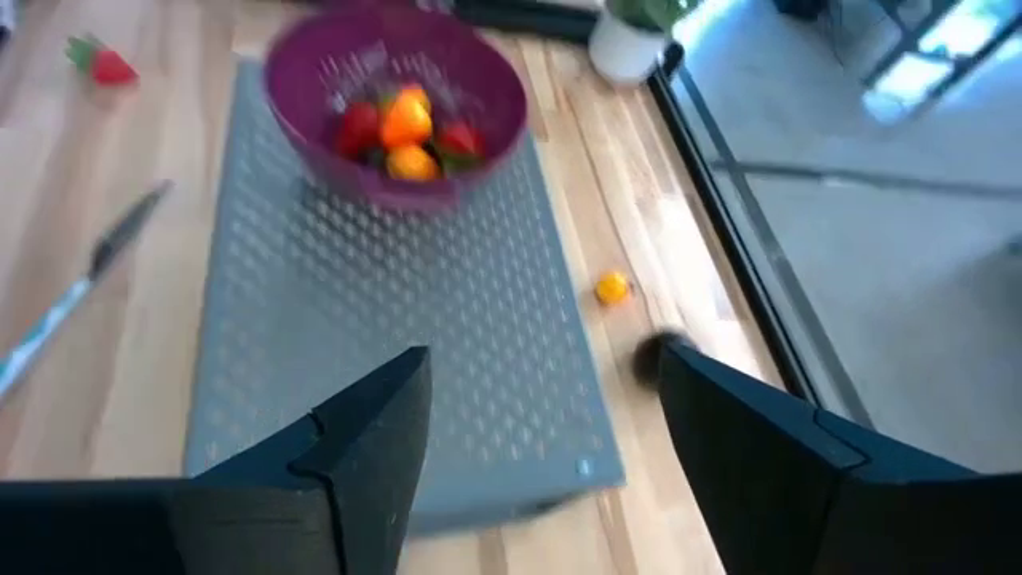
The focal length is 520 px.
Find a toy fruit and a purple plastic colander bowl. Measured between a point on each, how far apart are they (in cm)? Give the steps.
Toy fruit: at (412, 166), depth: about 31.3 cm
Purple plastic colander bowl: at (353, 50), depth: about 33.5 cm
Difference across the image: about 9.1 cm
Depth difference = 33.5 - 31.3 = 2.2 cm
Distance = sqrt(difference across the image^2 + depth difference^2) = sqrt(9.1^2 + 2.2^2) = 9.4 cm
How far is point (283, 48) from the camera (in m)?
0.29
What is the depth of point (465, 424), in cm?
27.9
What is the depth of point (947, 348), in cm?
193.9
